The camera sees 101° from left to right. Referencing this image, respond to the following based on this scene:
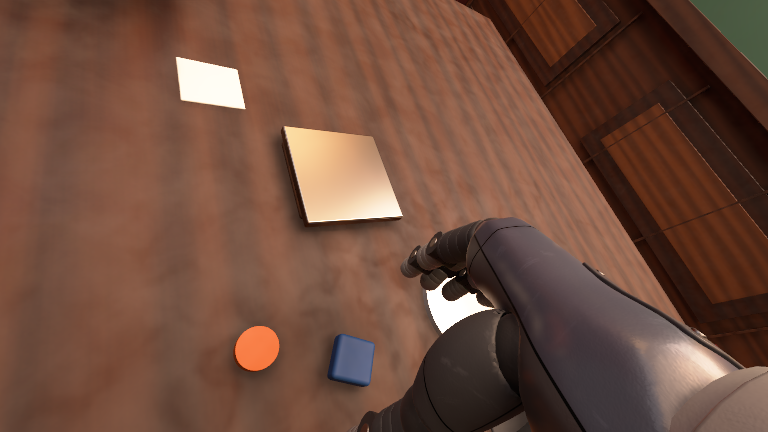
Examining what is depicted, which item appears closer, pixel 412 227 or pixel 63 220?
pixel 63 220

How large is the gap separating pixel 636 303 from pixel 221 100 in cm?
31.3

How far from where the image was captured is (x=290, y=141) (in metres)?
0.281

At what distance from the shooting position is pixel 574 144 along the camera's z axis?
5.215ft

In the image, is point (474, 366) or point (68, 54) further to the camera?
point (68, 54)

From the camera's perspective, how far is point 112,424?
157 millimetres

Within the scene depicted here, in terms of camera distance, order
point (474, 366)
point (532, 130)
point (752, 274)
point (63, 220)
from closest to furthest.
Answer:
point (474, 366) → point (63, 220) → point (532, 130) → point (752, 274)

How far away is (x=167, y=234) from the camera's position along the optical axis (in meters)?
0.209

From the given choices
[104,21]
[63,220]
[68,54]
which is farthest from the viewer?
[104,21]

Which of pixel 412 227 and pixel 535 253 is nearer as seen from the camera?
pixel 535 253

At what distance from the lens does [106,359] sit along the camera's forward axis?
0.167 m

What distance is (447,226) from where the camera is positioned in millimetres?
362

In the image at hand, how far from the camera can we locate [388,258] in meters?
0.296

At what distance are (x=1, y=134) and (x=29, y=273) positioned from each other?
9.1cm

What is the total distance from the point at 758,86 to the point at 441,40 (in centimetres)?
122.3

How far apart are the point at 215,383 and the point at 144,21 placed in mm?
306

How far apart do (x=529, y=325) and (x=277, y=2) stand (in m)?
0.462

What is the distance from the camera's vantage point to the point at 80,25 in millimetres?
246

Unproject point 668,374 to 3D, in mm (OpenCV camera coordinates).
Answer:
(53, 29, 59)

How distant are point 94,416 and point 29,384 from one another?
0.105 feet

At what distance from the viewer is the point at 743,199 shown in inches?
44.49

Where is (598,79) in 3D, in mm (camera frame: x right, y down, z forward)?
(1010, -643, 1493)

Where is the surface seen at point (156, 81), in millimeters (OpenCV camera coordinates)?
(-185, -109, 257)
